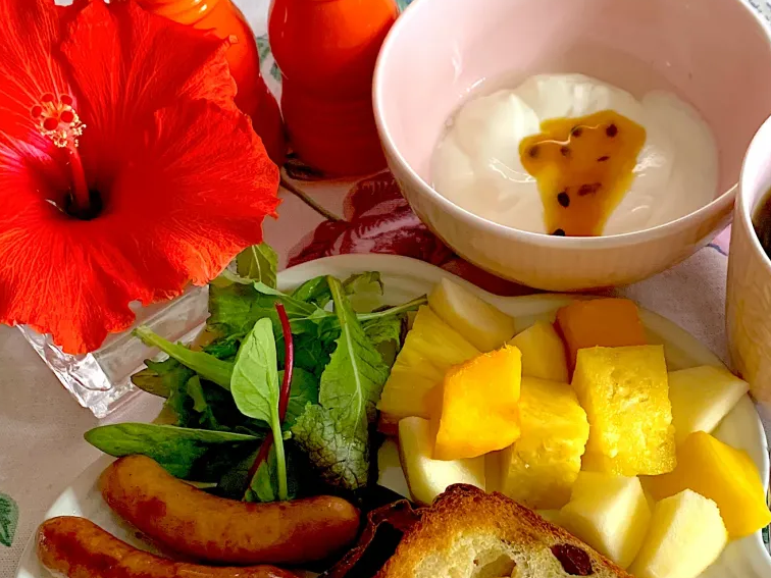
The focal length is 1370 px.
The yellow fruit cube seen at (626, 410) lies at roughly 14.2 inches from the camera.
The spot at (169, 5) lies at roughly 14.7 inches from the camera.
The spot at (520, 243) lies at roughly 14.2 inches from the camera.
The spot at (204, 70) lies at roughly 13.1 inches from the camera.
